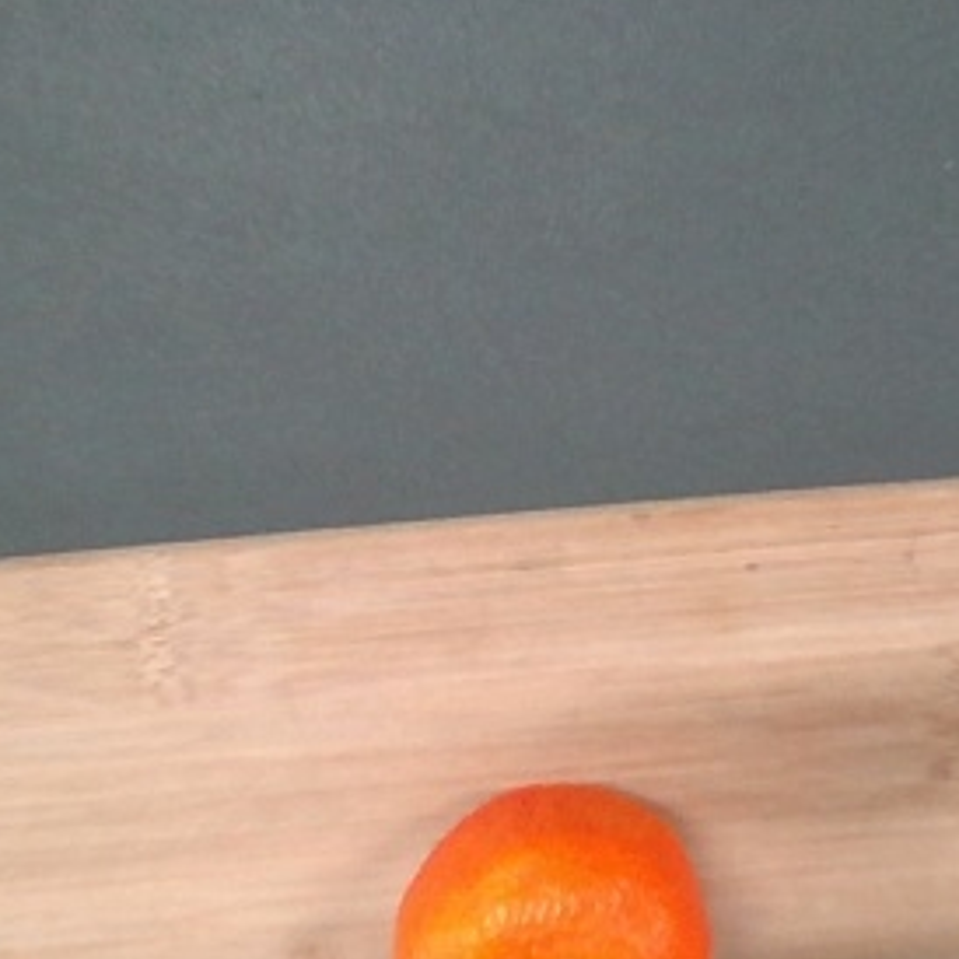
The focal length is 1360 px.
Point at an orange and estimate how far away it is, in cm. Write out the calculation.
Pixel: (551, 953)
Edges: (397, 952), (708, 952)
Apparent size = 708 − 397 = 311 px
Actual size ≈ 6.4 cm
Depth = focal length × actual size ÷ apparent size = 1360 × 6.4 ÷ 311 = 28.0 cm
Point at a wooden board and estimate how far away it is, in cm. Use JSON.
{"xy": [124, 796], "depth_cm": 31.8}
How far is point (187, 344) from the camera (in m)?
0.31
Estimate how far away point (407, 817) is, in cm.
31.9
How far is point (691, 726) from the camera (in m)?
0.31
